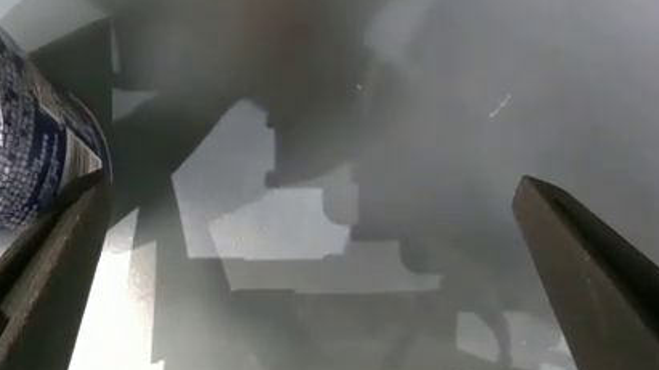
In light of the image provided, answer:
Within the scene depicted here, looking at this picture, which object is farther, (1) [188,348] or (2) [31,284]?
(1) [188,348]

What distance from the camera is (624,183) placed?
0.645 feet

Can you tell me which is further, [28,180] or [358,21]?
[358,21]

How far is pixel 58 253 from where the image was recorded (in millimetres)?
90

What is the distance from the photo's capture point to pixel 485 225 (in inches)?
7.19

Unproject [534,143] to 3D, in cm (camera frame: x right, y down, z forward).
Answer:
(7.2, -1.5, 19.4)

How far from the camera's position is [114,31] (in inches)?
6.91

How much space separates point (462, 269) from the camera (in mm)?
177

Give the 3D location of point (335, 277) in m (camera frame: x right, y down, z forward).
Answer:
(0.002, 0.030, 0.168)

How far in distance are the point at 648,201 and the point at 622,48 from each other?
0.194 ft

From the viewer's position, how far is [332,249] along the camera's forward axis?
170 millimetres

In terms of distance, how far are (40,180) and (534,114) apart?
165 millimetres

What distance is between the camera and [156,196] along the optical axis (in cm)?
16.3

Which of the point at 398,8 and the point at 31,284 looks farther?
the point at 398,8

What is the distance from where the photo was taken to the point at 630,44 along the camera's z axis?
212 millimetres

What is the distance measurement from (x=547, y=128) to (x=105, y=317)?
0.536ft

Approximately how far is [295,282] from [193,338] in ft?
0.118

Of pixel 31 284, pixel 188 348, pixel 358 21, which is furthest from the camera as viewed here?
pixel 358 21

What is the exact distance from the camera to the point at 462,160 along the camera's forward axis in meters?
0.187

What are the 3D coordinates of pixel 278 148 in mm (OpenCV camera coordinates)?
(-17, -12, 176)

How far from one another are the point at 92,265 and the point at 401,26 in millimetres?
140

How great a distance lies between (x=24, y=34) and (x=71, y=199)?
0.318 ft

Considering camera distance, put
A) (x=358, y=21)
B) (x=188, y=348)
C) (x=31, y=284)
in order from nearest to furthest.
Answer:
(x=31, y=284), (x=188, y=348), (x=358, y=21)
